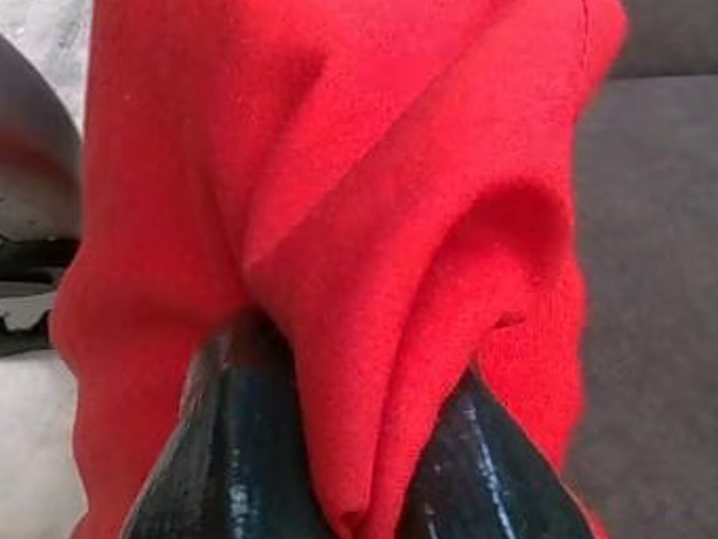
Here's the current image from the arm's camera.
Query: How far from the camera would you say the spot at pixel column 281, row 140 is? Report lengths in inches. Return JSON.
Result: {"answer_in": 3.4}
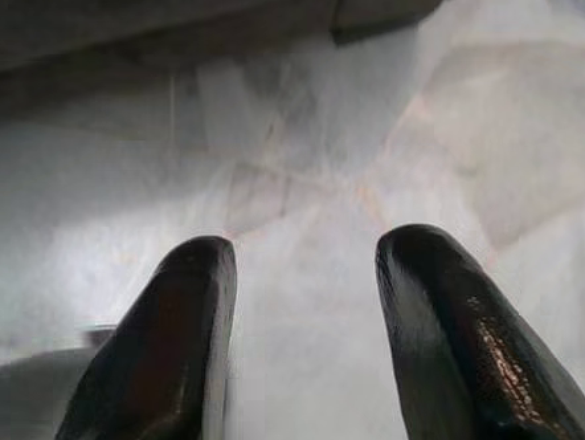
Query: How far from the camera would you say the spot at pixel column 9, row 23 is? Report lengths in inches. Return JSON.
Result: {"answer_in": 13.8}
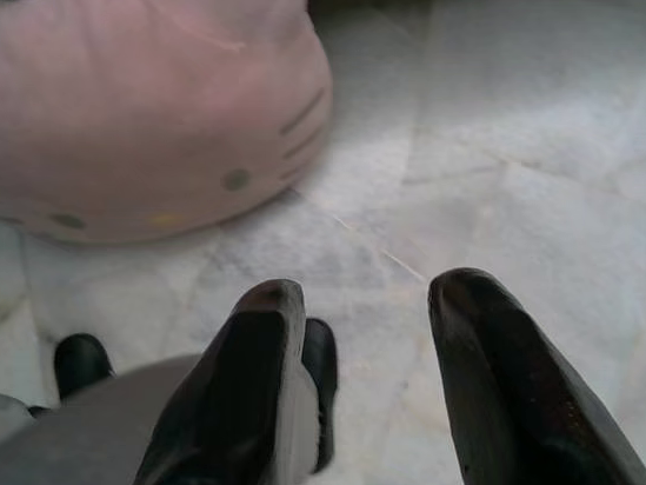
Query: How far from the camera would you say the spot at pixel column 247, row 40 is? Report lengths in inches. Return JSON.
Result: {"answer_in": 15.6}
